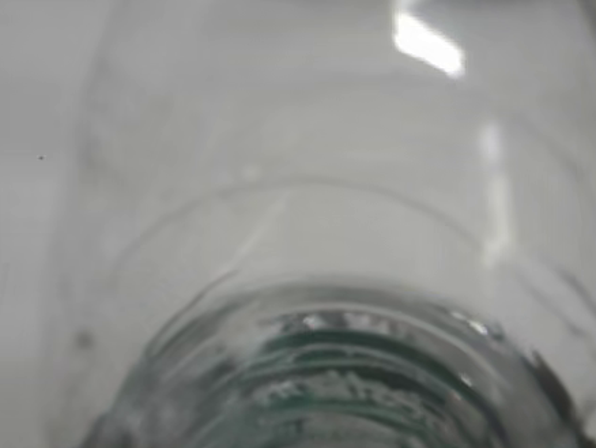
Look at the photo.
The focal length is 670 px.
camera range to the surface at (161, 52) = 39.1 cm
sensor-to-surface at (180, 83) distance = 35.9 cm
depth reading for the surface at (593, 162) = 29.1 cm
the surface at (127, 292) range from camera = 23.3 cm
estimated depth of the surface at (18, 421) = 19.4 cm
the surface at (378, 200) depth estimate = 27.0 cm
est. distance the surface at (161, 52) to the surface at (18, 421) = 25.2 cm
